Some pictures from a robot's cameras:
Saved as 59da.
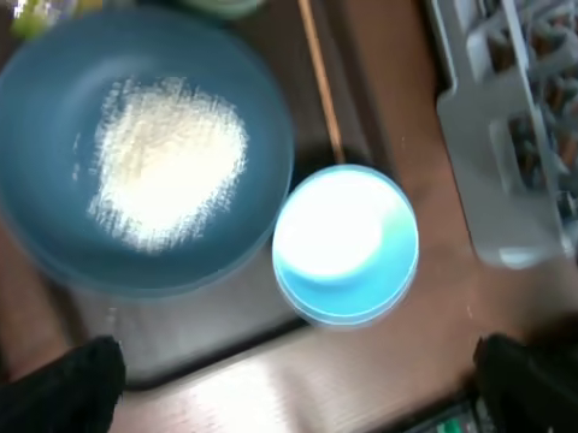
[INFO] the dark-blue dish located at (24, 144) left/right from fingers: Left 19cm.
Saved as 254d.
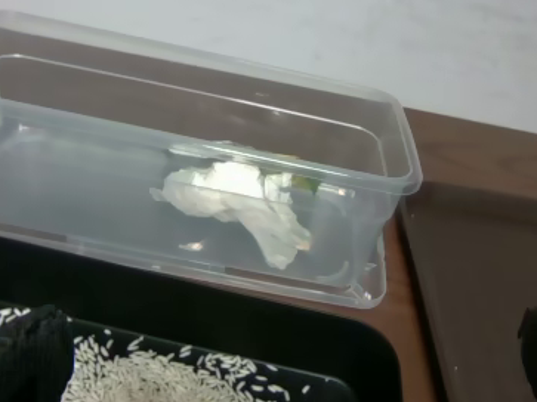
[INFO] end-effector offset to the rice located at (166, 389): Left 7cm, down 14cm and forward 10cm.
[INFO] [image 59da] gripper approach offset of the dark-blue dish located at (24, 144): 20cm.
